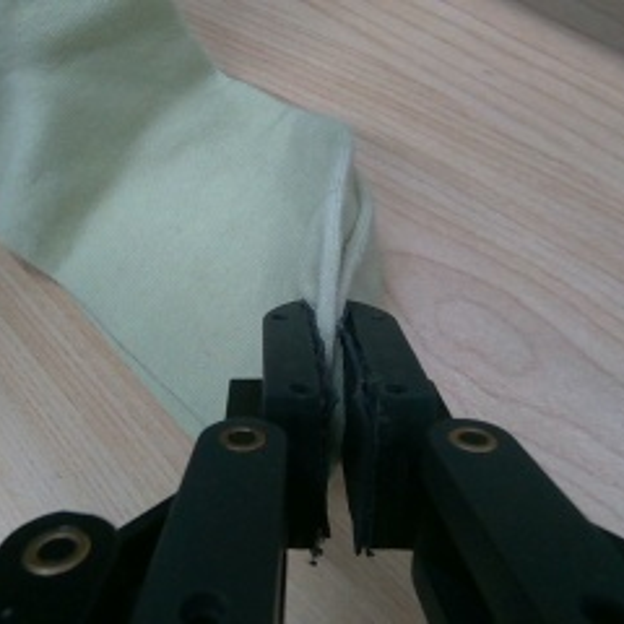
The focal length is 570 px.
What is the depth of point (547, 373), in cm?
12.4
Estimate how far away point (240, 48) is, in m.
0.174
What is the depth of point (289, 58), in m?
0.168
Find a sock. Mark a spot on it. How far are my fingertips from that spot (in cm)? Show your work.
Where the fingertips would meet: pixel (321, 344), depth ≈ 11.2 cm
Sock: pixel (157, 167), depth ≈ 16.6 cm
Ahead = object depth - fingertip depth = 16.6 - 11.2 = 5.4 cm
Right of the fingertips ≈ -4.4 cm
Down from the fingertips ≈ -4.9 cm
Total distance = sqrt(ahead^2 + right^2 + down^2) = sqrt(5.4^2 + (-4.4)^2 + (-4.9)^2) = 8.5 cm
